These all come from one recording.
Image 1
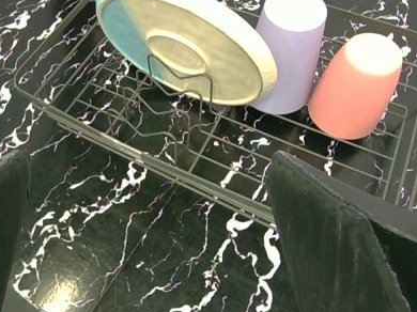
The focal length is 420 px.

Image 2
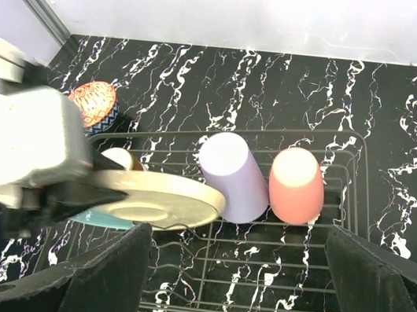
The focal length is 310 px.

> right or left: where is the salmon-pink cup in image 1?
right
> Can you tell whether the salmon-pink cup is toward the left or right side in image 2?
right
